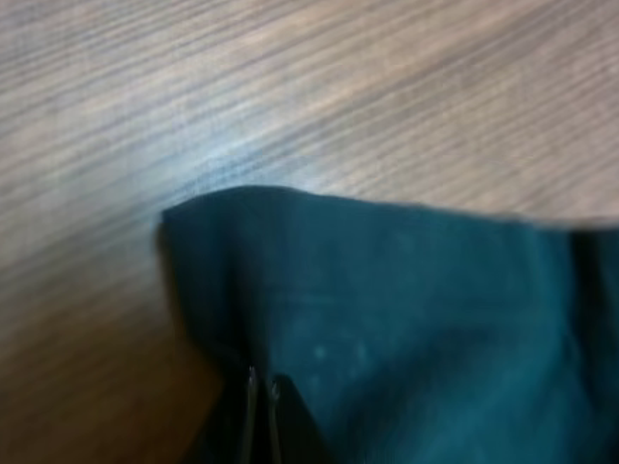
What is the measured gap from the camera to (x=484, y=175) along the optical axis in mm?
127

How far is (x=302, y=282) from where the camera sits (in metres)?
0.10

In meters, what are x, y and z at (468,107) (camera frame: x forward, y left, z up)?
(0.129, -0.043, 0.034)

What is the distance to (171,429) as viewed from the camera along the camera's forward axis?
0.316 ft

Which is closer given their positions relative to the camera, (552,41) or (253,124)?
(253,124)

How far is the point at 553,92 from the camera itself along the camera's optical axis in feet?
0.45

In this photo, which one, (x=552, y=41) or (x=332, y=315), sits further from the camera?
(x=552, y=41)

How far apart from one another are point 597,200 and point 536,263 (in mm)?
31

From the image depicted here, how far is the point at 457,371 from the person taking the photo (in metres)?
0.11

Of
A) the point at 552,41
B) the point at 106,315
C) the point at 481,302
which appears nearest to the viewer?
the point at 106,315

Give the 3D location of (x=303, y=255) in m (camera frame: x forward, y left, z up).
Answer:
(0.106, 0.002, -0.005)

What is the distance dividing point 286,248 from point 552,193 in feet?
0.26

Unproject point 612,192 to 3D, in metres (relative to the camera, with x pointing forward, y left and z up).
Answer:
(0.137, -0.085, 0.011)

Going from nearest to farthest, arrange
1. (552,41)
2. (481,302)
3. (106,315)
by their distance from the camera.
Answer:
1. (106,315)
2. (481,302)
3. (552,41)

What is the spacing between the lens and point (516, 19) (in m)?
0.14

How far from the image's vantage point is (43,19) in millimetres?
101

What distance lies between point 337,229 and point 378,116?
0.110ft

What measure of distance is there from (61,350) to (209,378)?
1.27 inches

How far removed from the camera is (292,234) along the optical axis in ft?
0.35

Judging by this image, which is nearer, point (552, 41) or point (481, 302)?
point (481, 302)

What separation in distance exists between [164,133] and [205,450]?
2.83 inches

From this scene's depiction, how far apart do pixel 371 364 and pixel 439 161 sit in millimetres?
55

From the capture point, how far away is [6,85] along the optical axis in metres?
0.10
